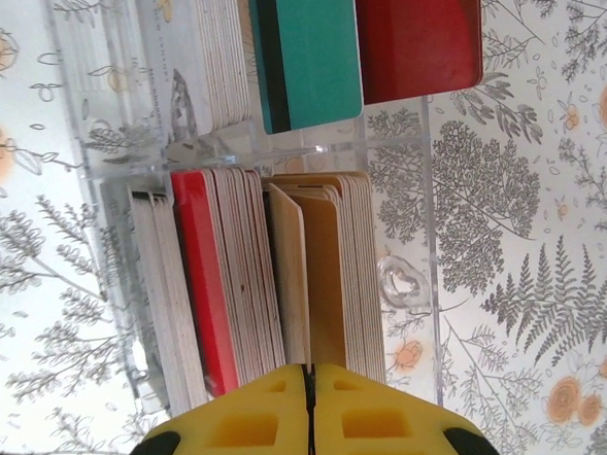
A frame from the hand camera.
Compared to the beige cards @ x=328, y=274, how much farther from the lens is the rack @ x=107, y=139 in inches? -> Roughly 2.2 inches.
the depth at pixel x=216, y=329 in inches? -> Roughly 5.0 inches.
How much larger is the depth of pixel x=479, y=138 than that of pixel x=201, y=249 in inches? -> Roughly 5.3 inches.
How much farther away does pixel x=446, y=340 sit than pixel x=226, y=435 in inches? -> Roughly 7.8 inches.
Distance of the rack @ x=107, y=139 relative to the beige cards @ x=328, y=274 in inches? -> Roughly 4.7 inches.
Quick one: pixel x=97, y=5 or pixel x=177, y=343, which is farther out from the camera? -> Pixel x=97, y=5.
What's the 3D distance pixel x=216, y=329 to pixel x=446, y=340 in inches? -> Roughly 7.5 inches.
